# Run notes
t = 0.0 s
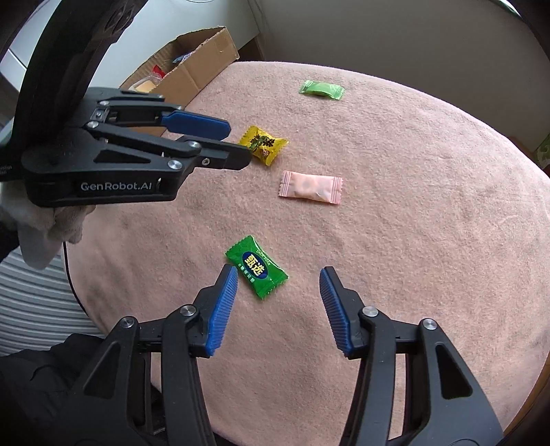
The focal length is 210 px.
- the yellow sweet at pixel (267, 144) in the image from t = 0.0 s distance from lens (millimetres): 180
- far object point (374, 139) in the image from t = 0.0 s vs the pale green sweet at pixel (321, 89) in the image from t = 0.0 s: pale green sweet at pixel (321, 89) in the image from t = 0.0 s
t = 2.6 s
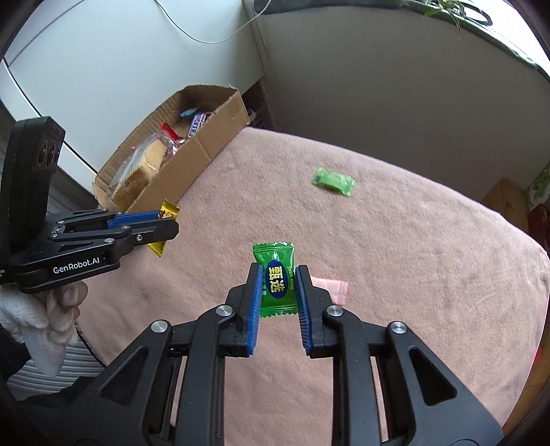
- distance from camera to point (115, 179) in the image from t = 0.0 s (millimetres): 66
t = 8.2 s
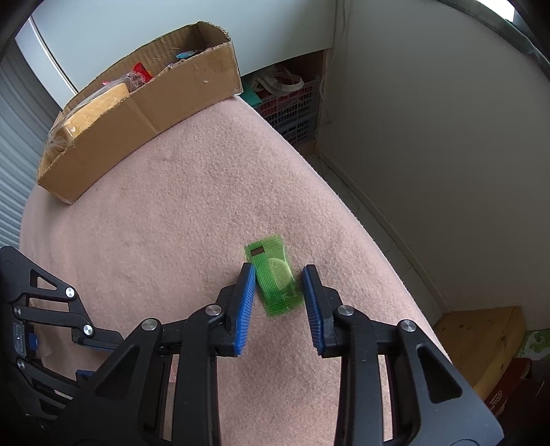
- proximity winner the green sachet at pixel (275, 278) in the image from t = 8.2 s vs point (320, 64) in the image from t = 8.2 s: green sachet at pixel (275, 278) in the image from t = 8.2 s
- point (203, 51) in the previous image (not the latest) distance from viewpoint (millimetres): 409
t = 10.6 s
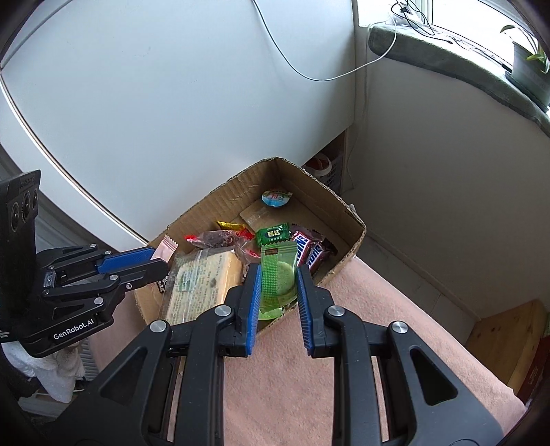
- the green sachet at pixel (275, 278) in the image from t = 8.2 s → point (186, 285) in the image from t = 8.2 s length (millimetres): 60
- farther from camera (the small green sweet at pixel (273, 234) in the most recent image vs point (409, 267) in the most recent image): point (409, 267) in the most recent image
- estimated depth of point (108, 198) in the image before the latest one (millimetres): 162
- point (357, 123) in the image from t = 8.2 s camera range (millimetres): 609
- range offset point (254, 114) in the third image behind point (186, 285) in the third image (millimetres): 63
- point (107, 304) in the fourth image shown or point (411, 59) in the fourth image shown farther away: point (411, 59) in the fourth image shown
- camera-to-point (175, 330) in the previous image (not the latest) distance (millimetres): 67
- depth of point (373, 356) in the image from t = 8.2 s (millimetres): 51
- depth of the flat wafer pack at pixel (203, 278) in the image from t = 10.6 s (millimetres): 209
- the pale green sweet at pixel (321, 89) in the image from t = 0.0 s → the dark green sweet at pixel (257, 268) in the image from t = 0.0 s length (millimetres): 191
